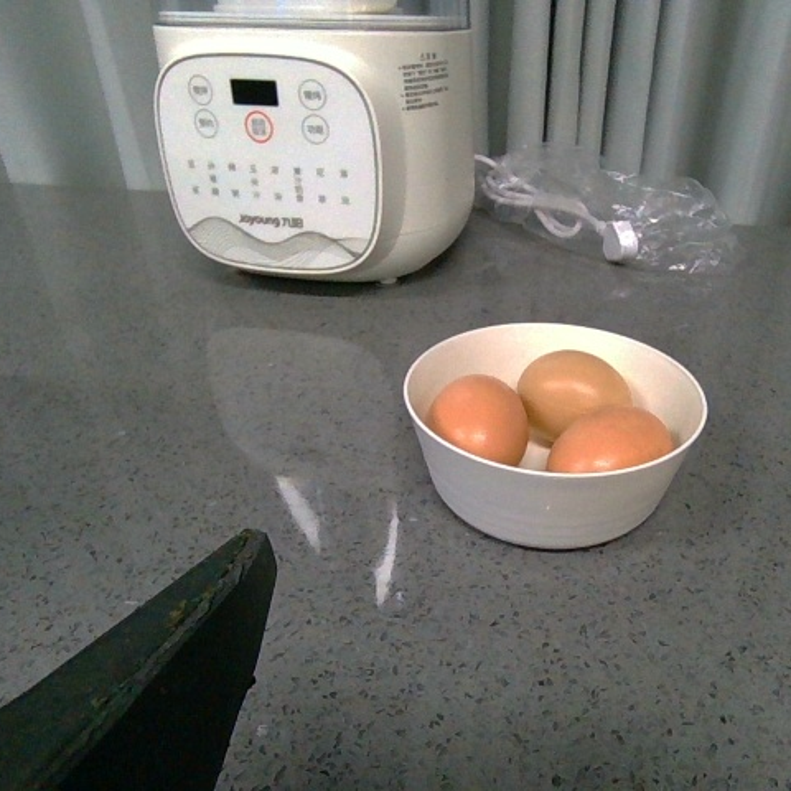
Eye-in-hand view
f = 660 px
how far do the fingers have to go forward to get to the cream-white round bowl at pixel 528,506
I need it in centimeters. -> Looking down the gripper's axis, the fingertips are behind the cream-white round bowl at pixel 528,506 by 10.5 cm.
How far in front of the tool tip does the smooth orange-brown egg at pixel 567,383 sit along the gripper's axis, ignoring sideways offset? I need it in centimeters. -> Along where the gripper points, the separation between its tips and the smooth orange-brown egg at pixel 567,383 is 17.2 cm.
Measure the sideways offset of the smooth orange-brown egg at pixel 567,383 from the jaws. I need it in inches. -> To line the gripper up with the smooth orange-brown egg at pixel 567,383, it needs to move 1.2 in to the right.
